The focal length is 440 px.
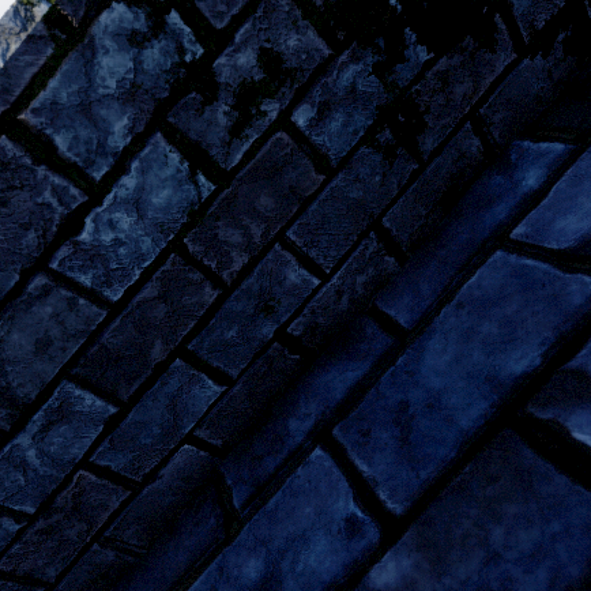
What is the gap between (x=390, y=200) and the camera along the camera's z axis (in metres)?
1.14

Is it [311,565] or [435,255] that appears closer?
[311,565]

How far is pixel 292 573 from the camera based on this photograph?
940 millimetres

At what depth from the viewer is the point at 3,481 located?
0.98 m

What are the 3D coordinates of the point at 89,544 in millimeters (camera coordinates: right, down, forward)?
(-562, 673, 1158)

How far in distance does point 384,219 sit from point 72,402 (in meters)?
0.89

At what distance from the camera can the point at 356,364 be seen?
1141 millimetres

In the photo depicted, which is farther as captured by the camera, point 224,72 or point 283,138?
point 283,138

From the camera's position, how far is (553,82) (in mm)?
1210

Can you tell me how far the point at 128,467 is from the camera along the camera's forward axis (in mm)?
1116

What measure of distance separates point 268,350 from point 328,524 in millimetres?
424

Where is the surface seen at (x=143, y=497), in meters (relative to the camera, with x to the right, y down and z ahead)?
(-0.42, 0.55, 1.18)

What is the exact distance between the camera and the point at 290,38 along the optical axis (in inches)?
34.4

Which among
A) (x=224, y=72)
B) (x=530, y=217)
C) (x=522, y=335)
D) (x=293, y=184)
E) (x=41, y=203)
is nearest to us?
(x=41, y=203)

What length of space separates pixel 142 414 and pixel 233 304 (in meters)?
0.36

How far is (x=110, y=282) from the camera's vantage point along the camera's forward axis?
0.91 metres

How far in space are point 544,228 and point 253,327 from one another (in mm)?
710

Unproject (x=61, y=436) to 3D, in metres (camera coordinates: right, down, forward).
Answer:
(-0.56, 0.33, 1.00)

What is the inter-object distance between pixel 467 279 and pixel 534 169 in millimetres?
337

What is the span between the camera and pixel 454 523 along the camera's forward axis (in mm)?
822

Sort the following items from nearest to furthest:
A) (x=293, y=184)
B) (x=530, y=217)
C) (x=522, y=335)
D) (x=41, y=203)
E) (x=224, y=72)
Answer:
1. (x=41, y=203)
2. (x=224, y=72)
3. (x=522, y=335)
4. (x=293, y=184)
5. (x=530, y=217)

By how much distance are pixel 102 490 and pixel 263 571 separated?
46 cm

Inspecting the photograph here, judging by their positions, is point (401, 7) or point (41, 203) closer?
point (41, 203)
